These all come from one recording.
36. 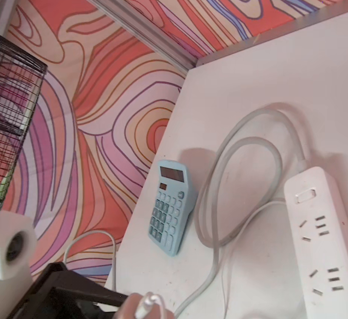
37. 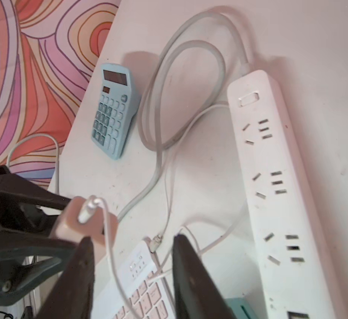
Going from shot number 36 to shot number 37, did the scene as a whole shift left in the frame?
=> yes
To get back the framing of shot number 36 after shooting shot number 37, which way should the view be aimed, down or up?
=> up
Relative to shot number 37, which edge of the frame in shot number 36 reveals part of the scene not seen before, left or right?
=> left
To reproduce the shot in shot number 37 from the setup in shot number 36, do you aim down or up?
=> down
